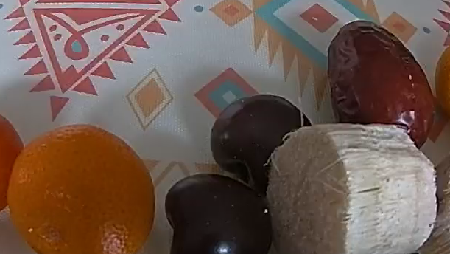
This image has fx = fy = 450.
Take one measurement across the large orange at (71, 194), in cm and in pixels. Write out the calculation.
Actual span: about 3.4 cm
Edge pixels: (10, 181), (154, 213)
Apparent span = sqrt((154 - 10)^2 + (213 - 181)^2) = 148 px
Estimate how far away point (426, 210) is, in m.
0.091
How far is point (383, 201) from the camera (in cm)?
8.6
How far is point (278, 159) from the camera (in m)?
0.105
